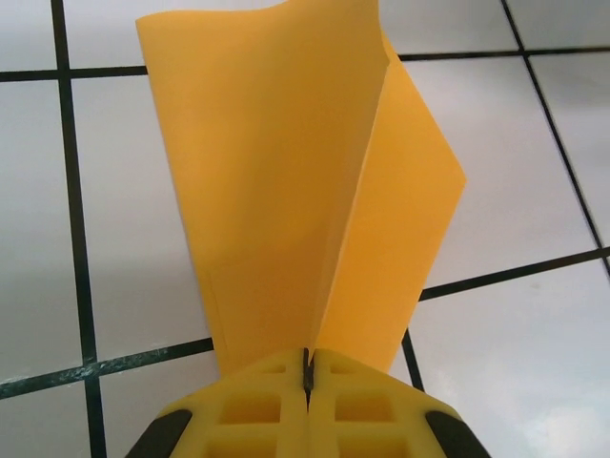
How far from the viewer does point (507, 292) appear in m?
0.146

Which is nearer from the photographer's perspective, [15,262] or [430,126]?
[15,262]

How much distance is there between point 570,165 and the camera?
16.9cm

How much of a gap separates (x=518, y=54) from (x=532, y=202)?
76 mm

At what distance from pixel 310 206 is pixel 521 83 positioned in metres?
0.124

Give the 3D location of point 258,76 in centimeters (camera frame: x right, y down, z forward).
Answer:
(-1.7, -5.9, 14.4)

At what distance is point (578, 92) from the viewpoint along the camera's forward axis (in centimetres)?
18.2

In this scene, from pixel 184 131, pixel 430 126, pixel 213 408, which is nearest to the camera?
pixel 213 408

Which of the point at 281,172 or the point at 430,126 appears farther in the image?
the point at 430,126

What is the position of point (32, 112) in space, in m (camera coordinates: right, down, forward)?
(-0.090, -0.040, 0.125)

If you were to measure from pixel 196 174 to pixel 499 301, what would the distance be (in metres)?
0.123

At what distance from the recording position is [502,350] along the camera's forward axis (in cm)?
13.9

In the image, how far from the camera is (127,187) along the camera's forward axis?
0.125 m

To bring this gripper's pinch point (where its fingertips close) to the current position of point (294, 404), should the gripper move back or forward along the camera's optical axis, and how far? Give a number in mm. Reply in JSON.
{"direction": "back", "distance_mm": 27}

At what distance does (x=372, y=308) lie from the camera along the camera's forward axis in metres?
0.132

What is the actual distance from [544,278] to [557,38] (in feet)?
0.412

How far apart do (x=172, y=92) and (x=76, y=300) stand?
78mm

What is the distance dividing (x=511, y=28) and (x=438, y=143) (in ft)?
0.272

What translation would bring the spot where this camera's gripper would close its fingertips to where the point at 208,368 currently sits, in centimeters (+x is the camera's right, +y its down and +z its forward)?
(-3.1, 0.8, 2.3)

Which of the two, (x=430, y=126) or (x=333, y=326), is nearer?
(x=333, y=326)

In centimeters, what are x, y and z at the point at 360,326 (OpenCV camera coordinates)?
(2.0, 3.3, 12.9)

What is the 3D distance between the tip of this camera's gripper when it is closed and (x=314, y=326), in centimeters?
3.1

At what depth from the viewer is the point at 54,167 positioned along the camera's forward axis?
0.400 ft

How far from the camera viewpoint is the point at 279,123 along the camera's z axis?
141mm

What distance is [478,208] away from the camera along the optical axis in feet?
0.501

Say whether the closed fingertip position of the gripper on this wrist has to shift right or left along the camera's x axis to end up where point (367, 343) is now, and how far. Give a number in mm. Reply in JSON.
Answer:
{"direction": "right", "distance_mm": 21}

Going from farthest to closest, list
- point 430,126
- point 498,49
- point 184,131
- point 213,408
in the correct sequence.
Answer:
1. point 498,49
2. point 430,126
3. point 184,131
4. point 213,408
